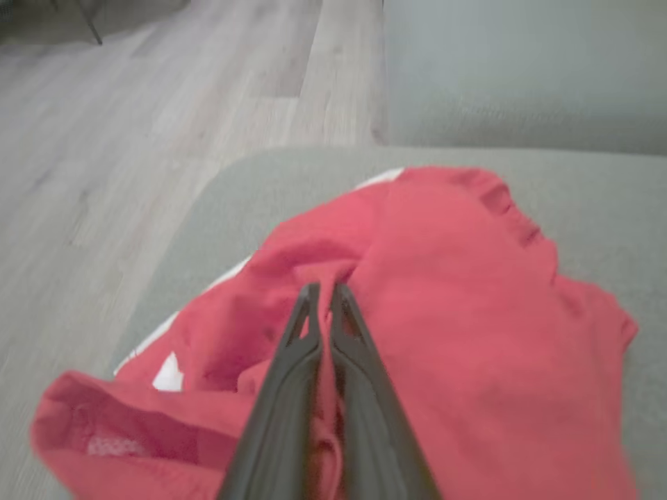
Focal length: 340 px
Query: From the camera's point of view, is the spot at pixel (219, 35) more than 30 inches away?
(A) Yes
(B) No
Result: (A) Yes
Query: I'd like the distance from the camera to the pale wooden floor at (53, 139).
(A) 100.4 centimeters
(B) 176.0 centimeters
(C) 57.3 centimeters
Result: (A) 100.4 centimeters
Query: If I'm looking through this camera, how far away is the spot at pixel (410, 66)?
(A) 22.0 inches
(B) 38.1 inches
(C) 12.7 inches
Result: (A) 22.0 inches
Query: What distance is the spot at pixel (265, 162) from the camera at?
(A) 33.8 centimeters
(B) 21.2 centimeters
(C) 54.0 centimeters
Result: (A) 33.8 centimeters
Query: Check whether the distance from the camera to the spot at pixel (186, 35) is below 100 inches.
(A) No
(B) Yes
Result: (B) Yes
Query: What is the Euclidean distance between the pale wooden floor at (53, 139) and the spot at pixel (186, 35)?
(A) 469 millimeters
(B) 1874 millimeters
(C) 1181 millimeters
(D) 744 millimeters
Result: (D) 744 millimeters
